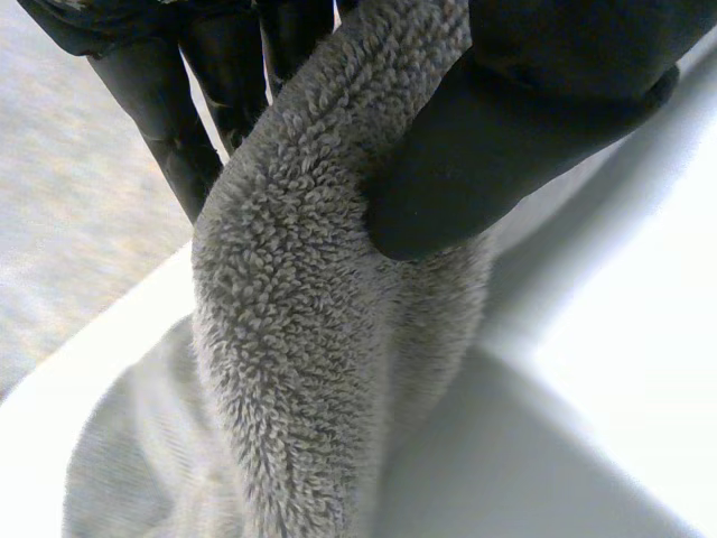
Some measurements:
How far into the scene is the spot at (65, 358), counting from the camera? 628 mm
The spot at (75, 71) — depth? 549 mm
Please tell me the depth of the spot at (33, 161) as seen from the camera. 556 mm
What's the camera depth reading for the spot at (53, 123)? 554 mm
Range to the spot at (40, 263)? 589 mm
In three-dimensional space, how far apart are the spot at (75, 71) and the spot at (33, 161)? 127 mm
